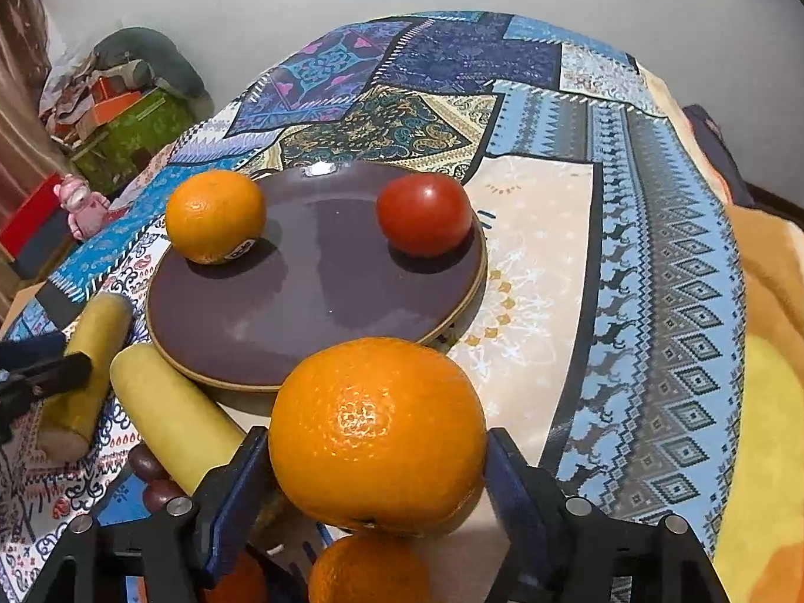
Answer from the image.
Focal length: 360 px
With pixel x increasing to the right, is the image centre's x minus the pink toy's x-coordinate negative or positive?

positive

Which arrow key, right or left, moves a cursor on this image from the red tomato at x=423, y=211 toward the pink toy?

left

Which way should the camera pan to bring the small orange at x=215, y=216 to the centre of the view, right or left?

left

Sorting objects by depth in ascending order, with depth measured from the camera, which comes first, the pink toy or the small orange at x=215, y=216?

the small orange

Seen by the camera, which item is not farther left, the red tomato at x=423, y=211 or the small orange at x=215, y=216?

the red tomato

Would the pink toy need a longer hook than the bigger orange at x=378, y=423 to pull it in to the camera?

yes

